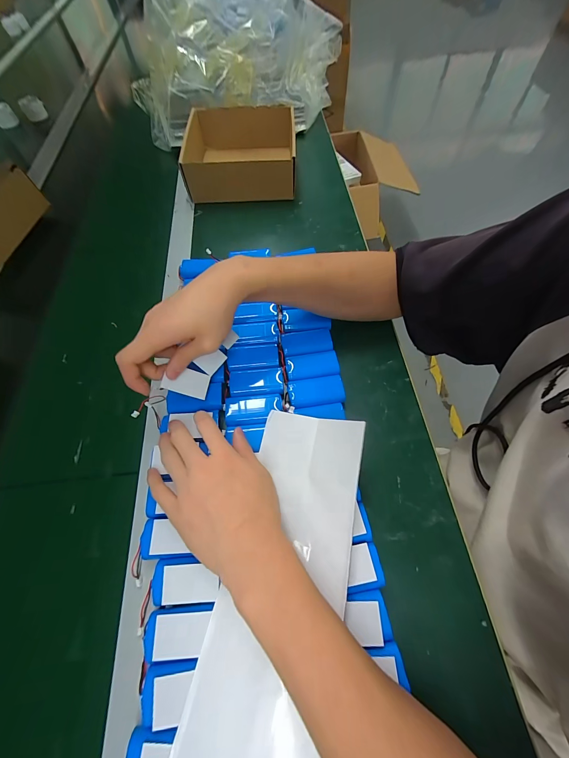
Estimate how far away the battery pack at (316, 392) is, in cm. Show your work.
Opposite edges: (287, 396), (344, 388)
True size ≈ 7.1 cm
Size in pixels = sqrt((344 - 287)^2 + (396 - 388)^2) = 58 px
Focal length ≈ 290 px
Distance from the camera = focal length * true size / size in pixels = 290 * 7.1 / 58 = 35.5 cm
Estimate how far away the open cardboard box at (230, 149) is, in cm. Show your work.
Opposite edges: (179, 155), (295, 155)
True size ≈ 23.7 cm
Size in pixels = 295 - 179 = 116 px
Distance from the camera = focal length * true size / size in pixels = 290 * 23.7 / 116 = 59.2 cm
